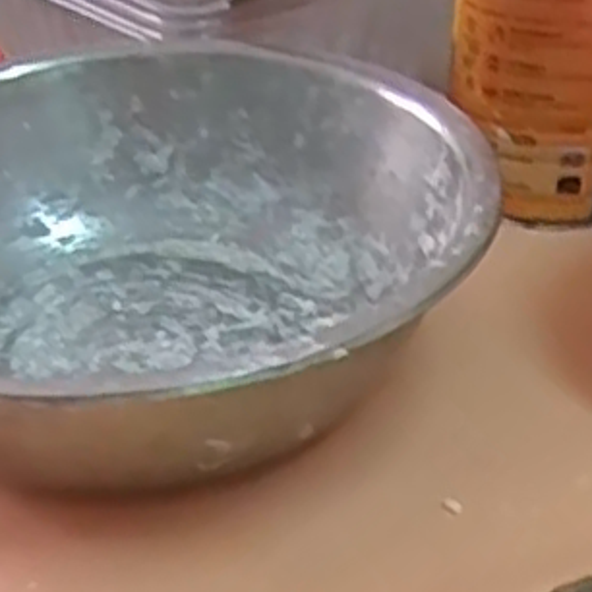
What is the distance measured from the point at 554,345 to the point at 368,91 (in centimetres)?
16.3

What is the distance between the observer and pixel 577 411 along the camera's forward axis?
1.704ft

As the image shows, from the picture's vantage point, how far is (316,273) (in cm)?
62.9

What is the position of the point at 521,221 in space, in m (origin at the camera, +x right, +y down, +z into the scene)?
(0.135, -0.044, 0.683)

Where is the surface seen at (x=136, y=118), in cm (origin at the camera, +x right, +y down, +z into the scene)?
(-9.6, -10.6, 66.7)

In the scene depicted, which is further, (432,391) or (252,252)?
(252,252)

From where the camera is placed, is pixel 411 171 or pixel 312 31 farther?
pixel 312 31

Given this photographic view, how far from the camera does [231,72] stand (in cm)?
65.0

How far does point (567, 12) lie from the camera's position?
61.6 centimetres

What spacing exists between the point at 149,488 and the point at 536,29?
33.8 cm

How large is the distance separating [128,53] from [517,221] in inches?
9.96

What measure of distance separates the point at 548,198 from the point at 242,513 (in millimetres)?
311

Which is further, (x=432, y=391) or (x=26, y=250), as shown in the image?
(x=26, y=250)

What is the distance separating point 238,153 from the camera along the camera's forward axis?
2.190ft

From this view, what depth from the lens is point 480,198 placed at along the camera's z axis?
0.487 meters

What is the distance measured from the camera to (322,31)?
76.9 centimetres

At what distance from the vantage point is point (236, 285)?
0.631m

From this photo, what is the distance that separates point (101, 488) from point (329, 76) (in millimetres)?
276

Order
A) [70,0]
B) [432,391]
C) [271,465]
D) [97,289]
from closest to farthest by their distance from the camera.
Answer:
[271,465]
[432,391]
[97,289]
[70,0]

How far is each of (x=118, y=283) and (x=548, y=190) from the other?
25.8 cm

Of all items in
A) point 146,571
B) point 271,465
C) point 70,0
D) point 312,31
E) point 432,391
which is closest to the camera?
point 146,571

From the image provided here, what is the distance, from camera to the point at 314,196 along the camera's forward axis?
64.6 centimetres

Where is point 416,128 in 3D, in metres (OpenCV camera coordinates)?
(0.060, -0.084, 0.570)
